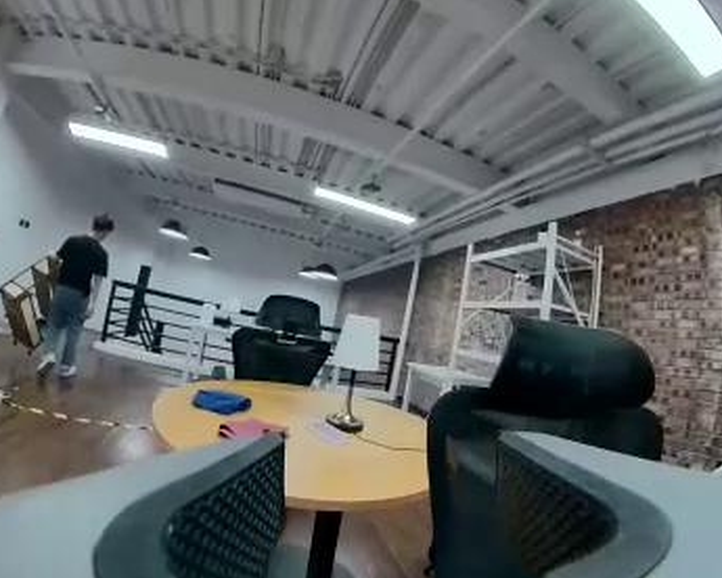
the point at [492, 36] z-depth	1.276 m
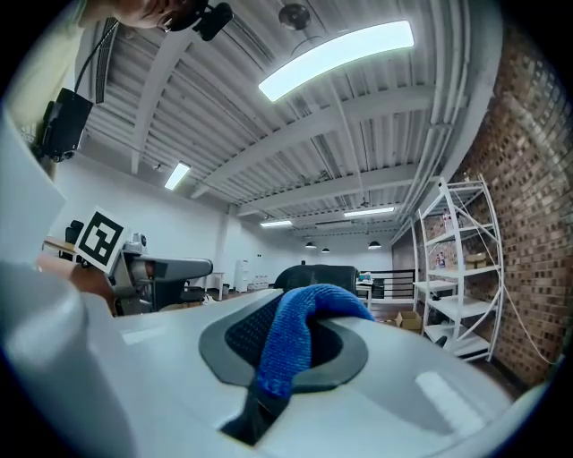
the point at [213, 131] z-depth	1.668 m
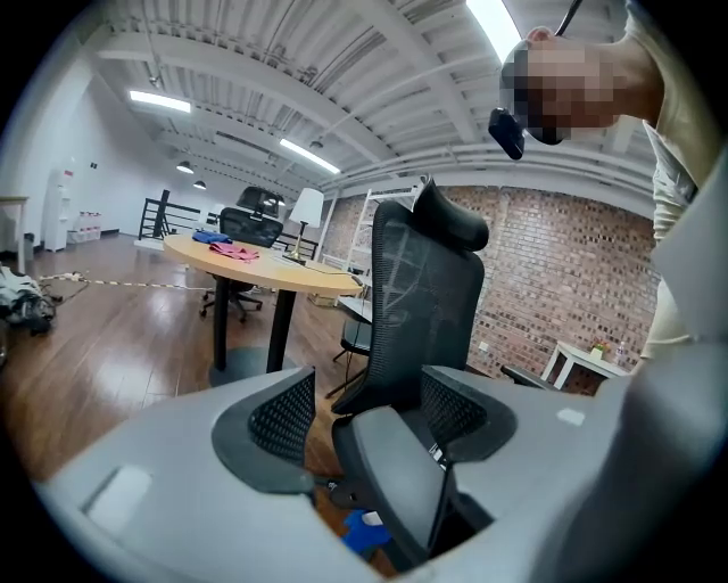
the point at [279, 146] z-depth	2.838 m
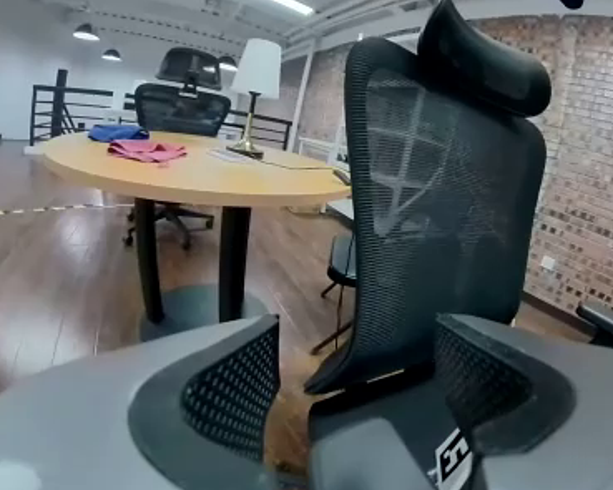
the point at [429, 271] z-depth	0.349 m
